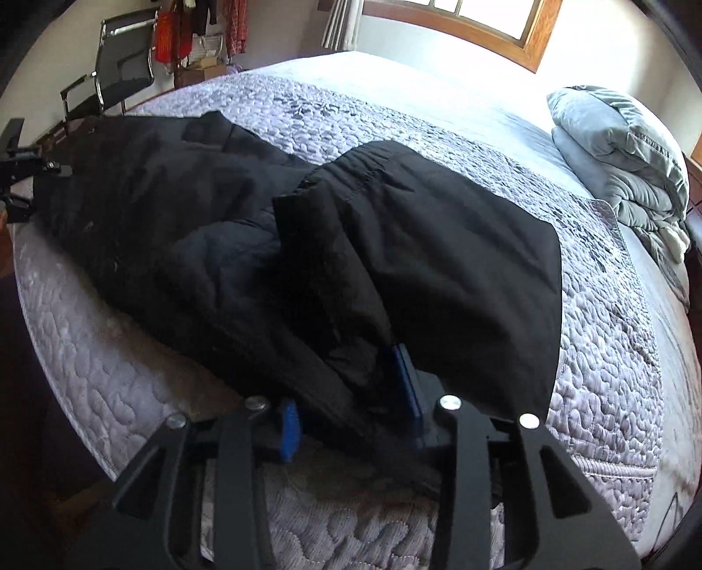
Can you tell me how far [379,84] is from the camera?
0.728 meters

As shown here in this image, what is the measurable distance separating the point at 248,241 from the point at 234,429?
96 mm

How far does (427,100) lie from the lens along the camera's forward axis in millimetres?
708

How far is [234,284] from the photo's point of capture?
0.113 meters

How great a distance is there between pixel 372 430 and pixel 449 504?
2.13 inches

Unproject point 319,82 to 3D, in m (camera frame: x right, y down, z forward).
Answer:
(-0.100, -0.613, 0.628)

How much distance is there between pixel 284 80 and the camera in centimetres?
59.1

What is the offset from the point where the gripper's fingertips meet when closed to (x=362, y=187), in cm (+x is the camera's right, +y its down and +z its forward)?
(0.4, -9.1, 1.1)

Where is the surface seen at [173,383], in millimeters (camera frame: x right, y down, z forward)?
(-114, 60, 136)

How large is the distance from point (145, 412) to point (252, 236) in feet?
0.435

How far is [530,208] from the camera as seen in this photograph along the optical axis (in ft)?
1.210

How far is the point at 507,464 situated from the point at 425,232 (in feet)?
0.358

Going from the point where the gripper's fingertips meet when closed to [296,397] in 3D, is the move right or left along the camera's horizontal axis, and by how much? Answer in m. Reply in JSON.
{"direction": "left", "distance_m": 0.023}

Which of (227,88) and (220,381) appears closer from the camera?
(220,381)

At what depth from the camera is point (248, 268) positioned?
0.389ft

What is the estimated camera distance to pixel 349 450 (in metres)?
0.099

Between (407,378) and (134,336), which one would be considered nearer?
(407,378)

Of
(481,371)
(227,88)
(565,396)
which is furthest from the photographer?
(227,88)

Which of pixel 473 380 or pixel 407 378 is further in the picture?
pixel 473 380

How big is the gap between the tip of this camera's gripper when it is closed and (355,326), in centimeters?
2.7

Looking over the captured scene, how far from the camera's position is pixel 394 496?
12.2 cm

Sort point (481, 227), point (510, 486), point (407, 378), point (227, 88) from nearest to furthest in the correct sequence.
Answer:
1. point (510, 486)
2. point (407, 378)
3. point (481, 227)
4. point (227, 88)

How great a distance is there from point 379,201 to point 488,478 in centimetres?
12.9

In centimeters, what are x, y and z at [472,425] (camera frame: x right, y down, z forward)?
(3.4, 3.9, 6.4)

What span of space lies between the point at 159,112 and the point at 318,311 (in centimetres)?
60.6

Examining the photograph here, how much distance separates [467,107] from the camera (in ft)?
2.559

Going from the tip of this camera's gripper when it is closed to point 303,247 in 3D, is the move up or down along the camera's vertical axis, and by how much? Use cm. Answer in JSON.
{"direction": "up", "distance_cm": 5.3}
